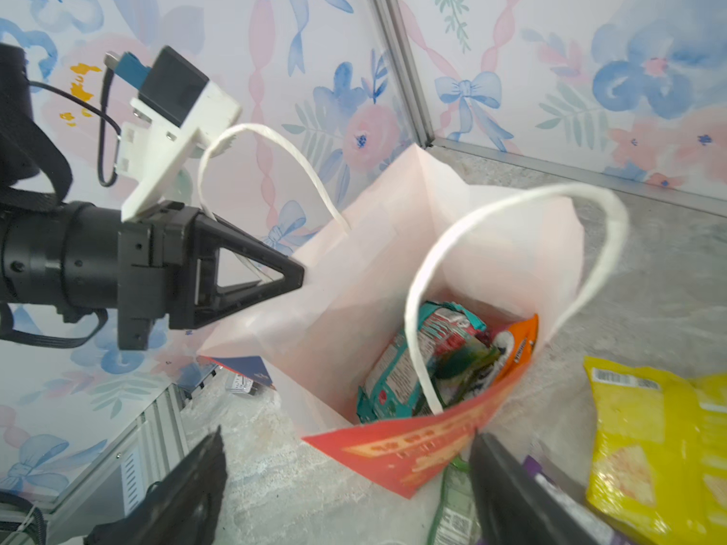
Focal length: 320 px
Estimate depth: pixel (430, 48). Report lengths in cm. 58.0
Are the camera and pixel (725, 225) separated by more than 70 cm? Answer yes or no. No.
What is the Euclidean distance between pixel (725, 225) and pixel (259, 519), in cm? 64.8
How far is pixel (325, 281) from where the picture was taken, in cm? 25.1
